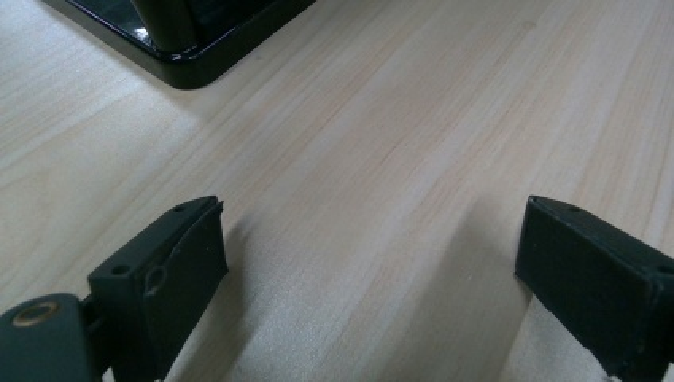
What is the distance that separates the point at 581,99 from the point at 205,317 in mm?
151

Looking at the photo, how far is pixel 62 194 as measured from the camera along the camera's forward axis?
0.361 ft

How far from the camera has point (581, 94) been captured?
0.434 feet

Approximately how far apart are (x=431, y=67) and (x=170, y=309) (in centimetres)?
12.4

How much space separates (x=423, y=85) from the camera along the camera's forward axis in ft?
0.438

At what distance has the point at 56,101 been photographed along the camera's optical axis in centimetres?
12.8

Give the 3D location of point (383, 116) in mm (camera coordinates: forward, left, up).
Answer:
(126, -17, 27)

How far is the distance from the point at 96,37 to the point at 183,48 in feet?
0.178

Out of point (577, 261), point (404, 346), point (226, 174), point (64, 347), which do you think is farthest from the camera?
point (226, 174)

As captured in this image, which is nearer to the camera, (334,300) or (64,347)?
(64,347)

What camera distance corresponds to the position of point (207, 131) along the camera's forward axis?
0.401ft

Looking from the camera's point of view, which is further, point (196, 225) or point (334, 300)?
point (334, 300)

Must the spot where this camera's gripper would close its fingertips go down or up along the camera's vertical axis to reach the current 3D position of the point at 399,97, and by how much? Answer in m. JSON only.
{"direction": "up", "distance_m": 0.043}

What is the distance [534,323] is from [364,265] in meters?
0.049

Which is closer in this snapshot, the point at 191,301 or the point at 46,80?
the point at 191,301

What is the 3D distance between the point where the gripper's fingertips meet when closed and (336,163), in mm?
20

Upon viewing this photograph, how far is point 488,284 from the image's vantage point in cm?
9.9

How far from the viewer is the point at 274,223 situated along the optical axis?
0.107m

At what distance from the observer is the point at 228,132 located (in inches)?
4.81

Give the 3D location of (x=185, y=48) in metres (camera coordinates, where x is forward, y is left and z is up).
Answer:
(0.122, 0.054, 0.051)

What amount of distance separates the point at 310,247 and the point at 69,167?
8.6cm

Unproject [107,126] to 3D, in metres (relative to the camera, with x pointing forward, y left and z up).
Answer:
(0.123, 0.083, 0.023)

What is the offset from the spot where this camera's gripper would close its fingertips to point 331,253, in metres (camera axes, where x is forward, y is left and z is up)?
(-0.011, 0.011, -0.011)

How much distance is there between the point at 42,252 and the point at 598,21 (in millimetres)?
230

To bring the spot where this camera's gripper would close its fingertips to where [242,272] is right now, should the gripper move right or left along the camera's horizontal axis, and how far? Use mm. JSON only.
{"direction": "left", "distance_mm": 37}

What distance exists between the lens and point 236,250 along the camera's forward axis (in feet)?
0.336

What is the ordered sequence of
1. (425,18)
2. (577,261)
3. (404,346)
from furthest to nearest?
(425,18), (404,346), (577,261)
